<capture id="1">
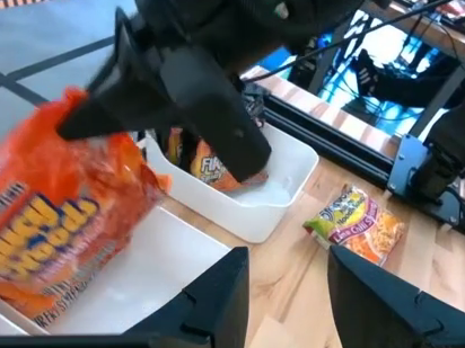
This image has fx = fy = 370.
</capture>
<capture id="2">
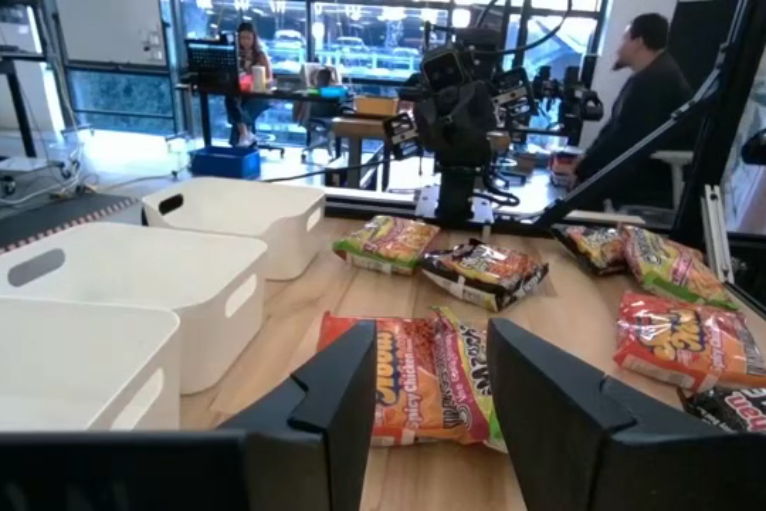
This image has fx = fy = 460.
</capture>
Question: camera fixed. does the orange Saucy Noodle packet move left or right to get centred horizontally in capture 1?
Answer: right

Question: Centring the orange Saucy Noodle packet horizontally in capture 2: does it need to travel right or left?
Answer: left

